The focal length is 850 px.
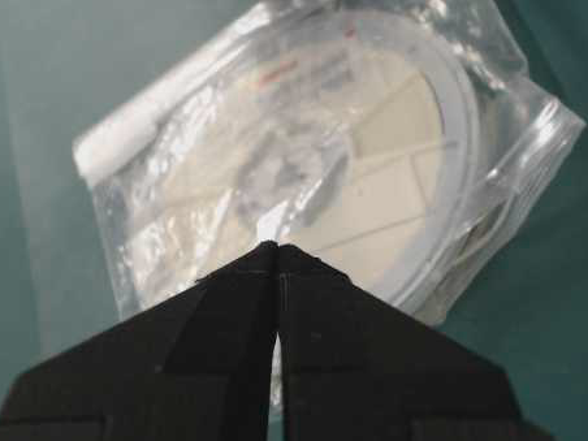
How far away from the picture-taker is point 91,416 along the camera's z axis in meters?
0.082

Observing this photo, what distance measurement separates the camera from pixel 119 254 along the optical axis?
16.37 inches

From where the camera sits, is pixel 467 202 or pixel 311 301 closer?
pixel 311 301

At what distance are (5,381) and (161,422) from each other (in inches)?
14.42

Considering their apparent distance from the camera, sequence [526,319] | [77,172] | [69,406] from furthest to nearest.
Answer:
1. [77,172]
2. [526,319]
3. [69,406]

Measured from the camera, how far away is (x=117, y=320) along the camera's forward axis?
397 mm

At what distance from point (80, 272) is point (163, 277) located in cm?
5.8

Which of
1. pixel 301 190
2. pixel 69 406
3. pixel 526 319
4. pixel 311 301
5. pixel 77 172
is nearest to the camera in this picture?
pixel 69 406

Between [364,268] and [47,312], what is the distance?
0.586 ft

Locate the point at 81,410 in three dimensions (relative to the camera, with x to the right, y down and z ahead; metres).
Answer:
(-0.021, 0.019, 0.082)

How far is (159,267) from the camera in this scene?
1.297 ft

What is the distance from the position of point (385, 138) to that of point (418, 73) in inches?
1.22

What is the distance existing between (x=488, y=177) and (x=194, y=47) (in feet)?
0.656

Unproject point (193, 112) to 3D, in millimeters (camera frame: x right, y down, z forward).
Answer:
(-51, -54, 429)

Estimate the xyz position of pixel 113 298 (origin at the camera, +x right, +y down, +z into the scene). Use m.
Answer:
(-0.086, 0.037, 0.405)

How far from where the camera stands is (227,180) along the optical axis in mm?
395

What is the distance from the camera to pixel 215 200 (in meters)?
0.393

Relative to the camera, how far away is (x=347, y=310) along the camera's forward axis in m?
0.111

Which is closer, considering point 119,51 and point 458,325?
point 458,325

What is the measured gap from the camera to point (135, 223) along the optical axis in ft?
1.368

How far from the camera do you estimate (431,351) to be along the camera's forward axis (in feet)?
0.304

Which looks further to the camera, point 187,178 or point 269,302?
point 187,178

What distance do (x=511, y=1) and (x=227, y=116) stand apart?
142mm
